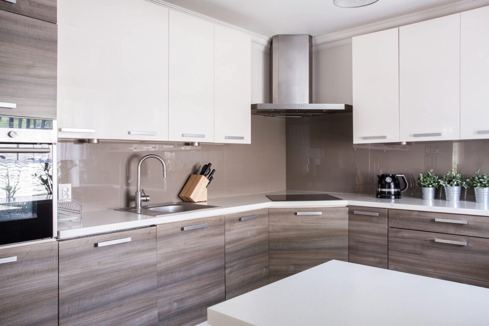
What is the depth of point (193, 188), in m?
3.053
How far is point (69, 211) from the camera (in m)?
2.170
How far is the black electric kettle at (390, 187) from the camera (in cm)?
312.9
